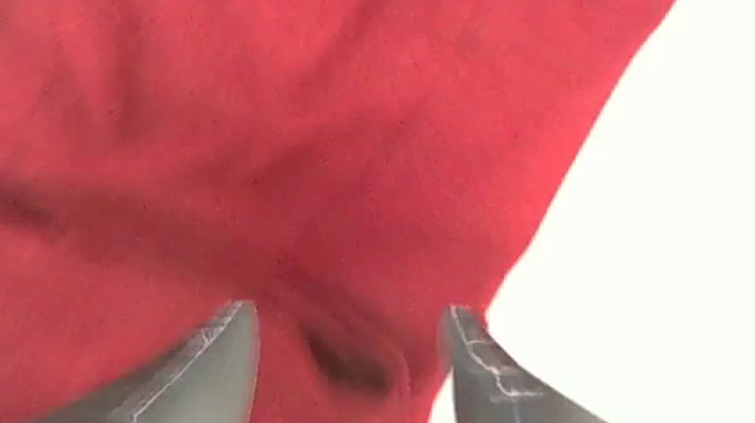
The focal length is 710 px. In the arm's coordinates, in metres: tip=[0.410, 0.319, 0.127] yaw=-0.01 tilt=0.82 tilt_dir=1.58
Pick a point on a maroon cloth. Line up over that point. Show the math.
Maroon cloth: at (160, 72)
Where the gripper would land: (363, 276)
Offset right in the image ≈ -0.067 m
Offset up in the image ≈ 0.068 m
Image right, in the arm's axes = (cos(yaw), sin(yaw)) = (cos(-0.01), sin(-0.01)) = (1.000, -0.010)
Image up, in the arm's axes = (-sin(yaw), cos(yaw)) = (0.010, 1.000)
Move = offset right × image right + offset up × image up = -0.067 × (1.000, -0.010) + 0.068 × (0.010, 1.000) = (-0.066, 0.069) m
Target = tip + move = (0.410, 0.319) + (-0.066, 0.069) = (0.344, 0.388) m
Length of the move = √((-0.066)² + 0.069²) = 0.095 m
Lined up already (within 0.02 m)? 0.095 ≥ 0.02, so no
